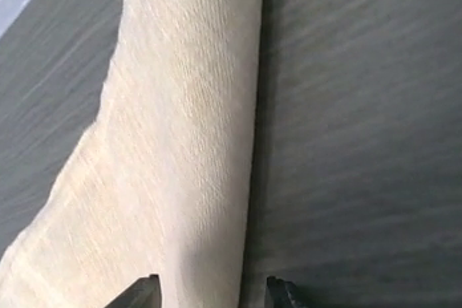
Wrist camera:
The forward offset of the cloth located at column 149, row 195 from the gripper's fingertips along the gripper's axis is 4.1cm.
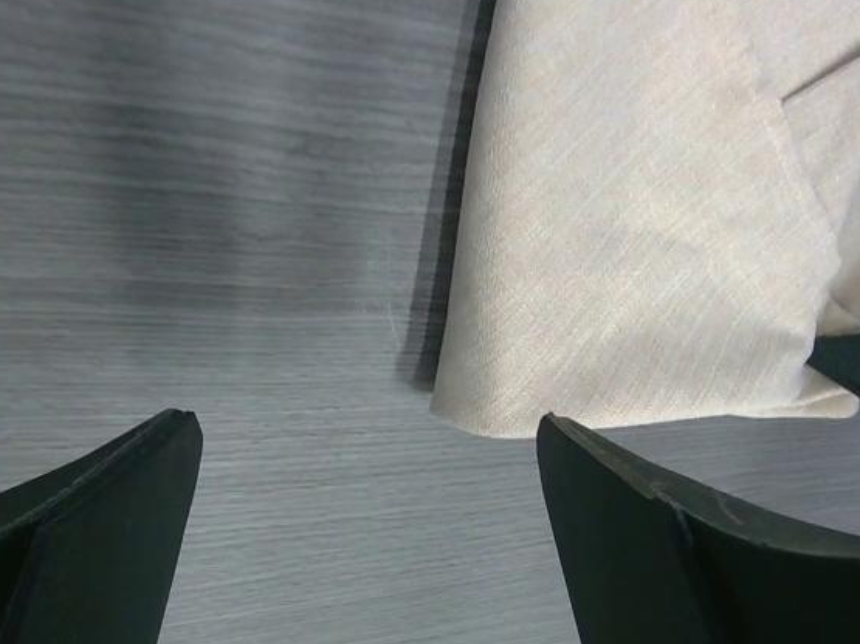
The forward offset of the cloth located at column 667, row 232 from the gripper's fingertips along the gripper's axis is 9.6cm.
